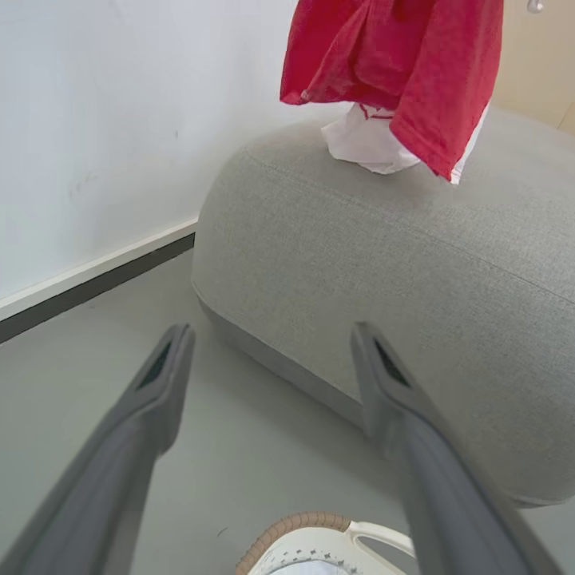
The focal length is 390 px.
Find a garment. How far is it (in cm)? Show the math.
Pixel: (396, 64)
Edges: (283, 66), (491, 93)
Apparent size = √((491 − 283)² + (93 − 66)²) = 210 px
Actual size ≈ 20.2 cm
Depth = focal length × actual size ÷ apparent size = 390 × 20.2 ÷ 210 = 37.5 cm
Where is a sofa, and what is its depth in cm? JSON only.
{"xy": [429, 279], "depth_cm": 38.5}
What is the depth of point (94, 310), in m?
0.655
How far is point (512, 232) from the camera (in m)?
0.386
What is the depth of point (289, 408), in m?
0.575
